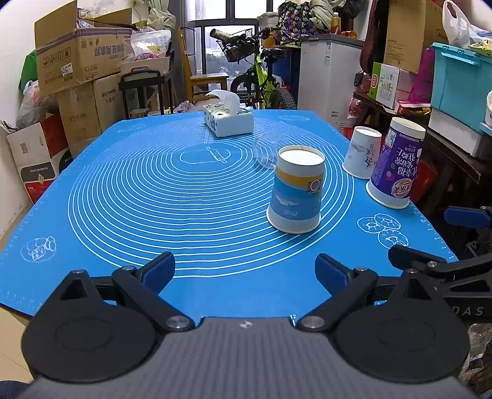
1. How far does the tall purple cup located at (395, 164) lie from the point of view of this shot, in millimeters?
approximately 272 mm
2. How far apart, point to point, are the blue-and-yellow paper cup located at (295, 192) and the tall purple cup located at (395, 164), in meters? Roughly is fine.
approximately 0.17 m
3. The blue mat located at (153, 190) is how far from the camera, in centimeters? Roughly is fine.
approximately 33 cm
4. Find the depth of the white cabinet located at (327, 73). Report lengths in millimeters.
approximately 1274 mm
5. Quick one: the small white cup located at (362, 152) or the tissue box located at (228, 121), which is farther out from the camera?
the tissue box
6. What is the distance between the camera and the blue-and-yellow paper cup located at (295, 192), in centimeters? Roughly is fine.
approximately 24 cm
